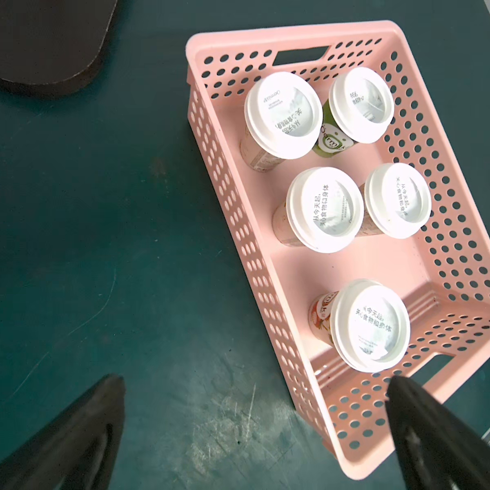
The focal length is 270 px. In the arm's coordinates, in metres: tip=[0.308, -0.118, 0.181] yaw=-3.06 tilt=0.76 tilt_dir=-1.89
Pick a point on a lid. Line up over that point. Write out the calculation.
Lid: pixel (398, 203)
Spot straight below the gripper: (192, 336)
Offset right in the picture ≈ 0.183 m
Offset up in the picture ≈ 0.117 m
Picture right, in the arm's axes = (cos(yaw), sin(yaw)) = (cos(-3.06), sin(-3.06)) = (-0.997, -0.082)
Picture up, in the arm's axes = (-sin(yaw), cos(yaw)) = (0.082, -0.997)
Move = offset right × picture right + offset up × picture up = 0.183 × (-0.997, -0.082) + 0.117 × (0.082, -0.997) = (-0.173, -0.132) m
Target = tip + move = (0.308, -0.118) + (-0.173, -0.132) = (0.135, -0.250) m
Distance to move = √((-0.173)² + (-0.132)²) = 0.218 m
Lined up before the move (within 0.02 m)? 0.218 ≥ 0.02, so no
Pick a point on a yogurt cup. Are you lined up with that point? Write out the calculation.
Yogurt cup: pixel (281, 101)
Spot straight below the gripper: (192, 336)
Offset right in the picture ≈ 0.057 m
Offset up in the picture ≈ 0.189 m
Picture right, in the arm's axes = (cos(yaw), sin(yaw)) = (cos(-3.06), sin(-3.06)) = (-0.997, -0.082)
Picture up, in the arm's axes = (-sin(yaw), cos(yaw)) = (0.082, -0.997)
Move = offset right × picture right + offset up × picture up = 0.057 × (-0.997, -0.082) + 0.189 × (0.082, -0.997) = (-0.041, -0.193) m
Target = tip + move = (0.308, -0.118) + (-0.041, -0.193) = (0.267, -0.311) m
Distance to move = √((-0.041)² + (-0.193)²) = 0.197 m
Lined up (within 0.02 m)? 0.197 ≥ 0.02, so no
